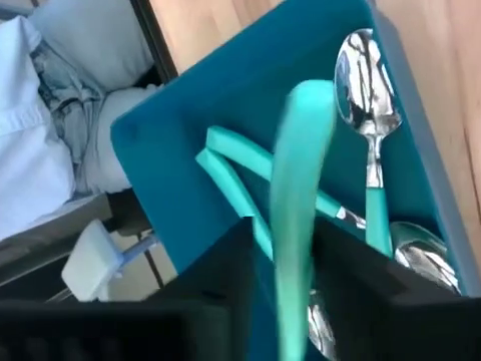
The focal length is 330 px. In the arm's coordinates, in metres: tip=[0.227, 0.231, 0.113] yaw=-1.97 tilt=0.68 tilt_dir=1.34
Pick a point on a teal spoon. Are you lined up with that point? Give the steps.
Teal spoon: at (293, 191)
Where the gripper would land if lowered straight down: (290, 234)
Offset right in the picture ≈ 0.001 m
Offset up in the picture ≈ 0.017 m
Picture right, in the arm's axes = (cos(yaw), sin(yaw)) = (cos(-1.97), sin(-1.97)) = (-0.389, -0.921)
Picture up, in the arm's axes = (-sin(yaw), cos(yaw)) = (0.921, -0.389)
Move = offset right × picture right + offset up × picture up = 0.001 × (-0.389, -0.921) + 0.017 × (0.921, -0.389) = (0.015, -0.008) m
Target = tip + move = (0.227, 0.231) + (0.015, -0.008) = (0.242, 0.223) m
Length of the move = √(0.015² + (-0.008)²) = 0.017 m
Lined up (within 0.02 m)? 0.017 < 0.02, so yes
